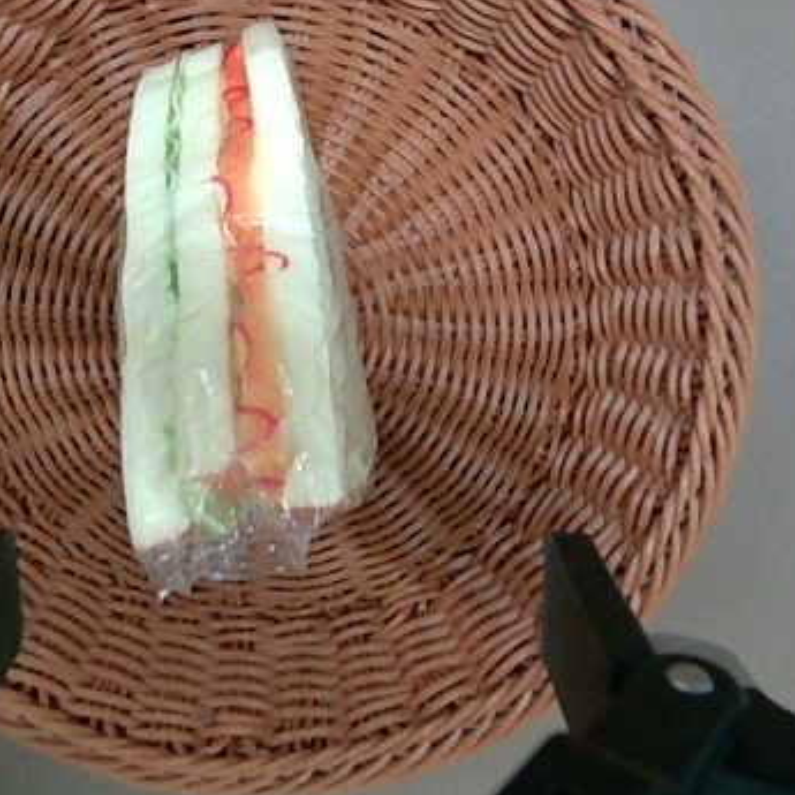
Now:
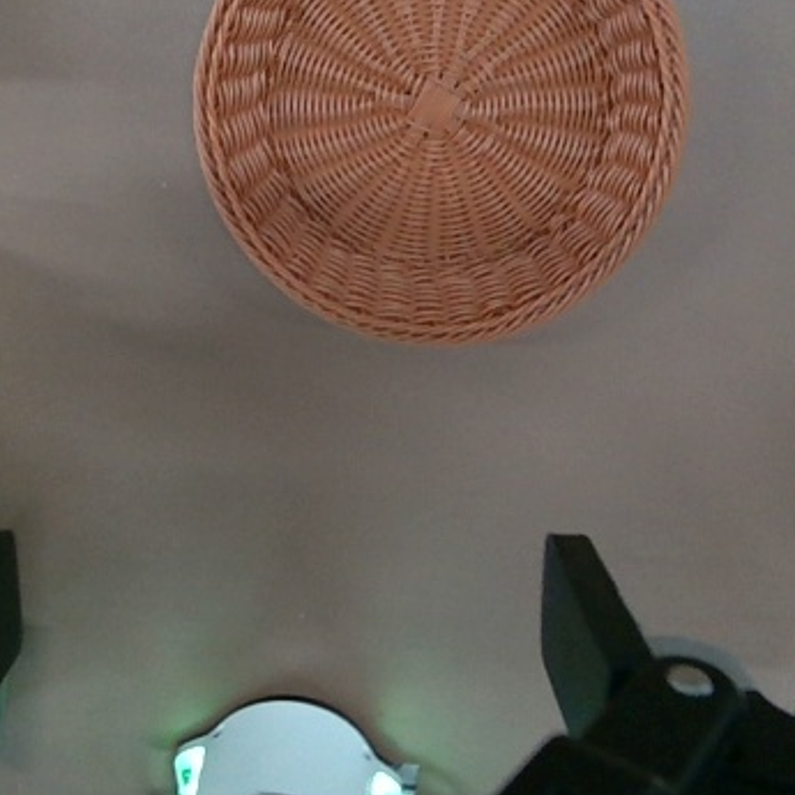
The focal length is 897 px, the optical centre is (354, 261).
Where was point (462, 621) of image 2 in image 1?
out of view
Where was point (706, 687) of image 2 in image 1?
on the gripper
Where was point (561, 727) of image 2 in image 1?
on the gripper
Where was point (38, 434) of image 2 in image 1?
out of view
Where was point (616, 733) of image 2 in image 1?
on the gripper
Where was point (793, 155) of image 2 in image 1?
out of view
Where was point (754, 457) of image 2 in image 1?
out of view
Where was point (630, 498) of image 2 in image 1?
out of view
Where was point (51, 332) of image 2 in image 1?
out of view
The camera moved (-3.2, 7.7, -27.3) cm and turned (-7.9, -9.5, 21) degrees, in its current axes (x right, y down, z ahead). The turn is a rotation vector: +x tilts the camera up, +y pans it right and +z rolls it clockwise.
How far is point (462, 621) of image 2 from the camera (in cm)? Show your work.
In image 1: out of view, so can't triangulate
Estimated depth ≈ 69.7 cm
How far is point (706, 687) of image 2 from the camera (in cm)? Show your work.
In image 1: it moves with the camera, so can't triangulate
Estimated depth ≈ 10.1 cm
